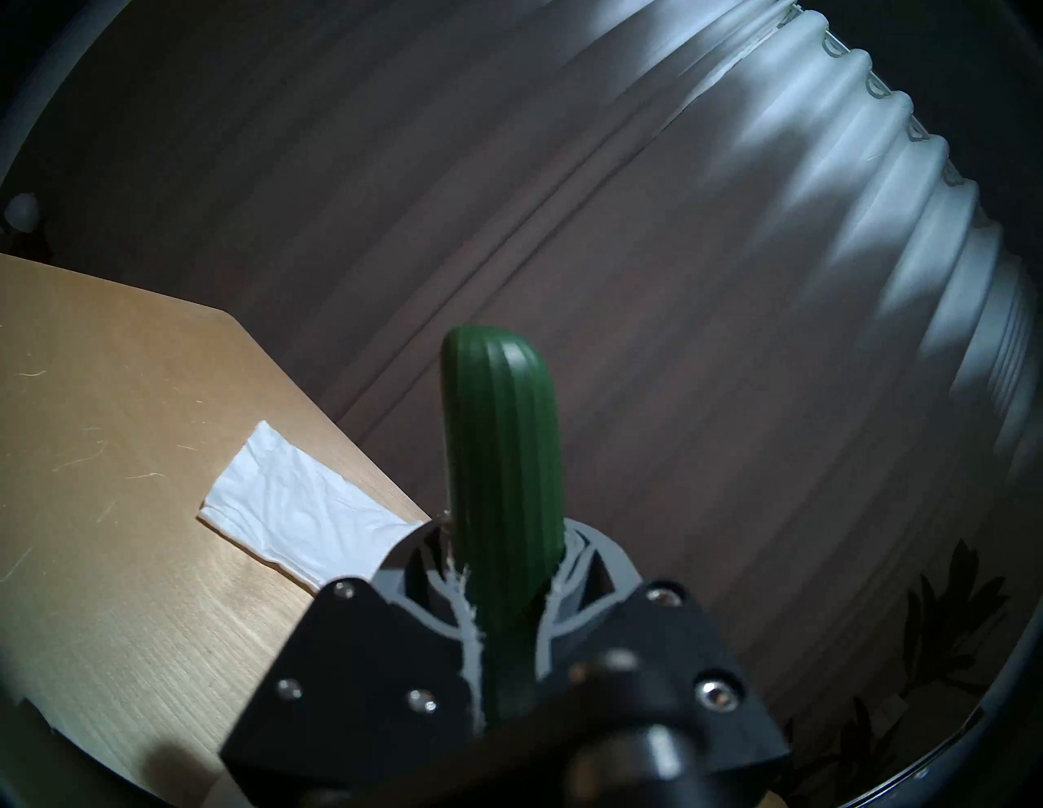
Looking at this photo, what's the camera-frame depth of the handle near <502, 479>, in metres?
Roughly 0.089 m from the viewpoint.
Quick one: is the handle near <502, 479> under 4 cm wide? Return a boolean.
True
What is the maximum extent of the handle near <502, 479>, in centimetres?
Roughly 7.1 cm.
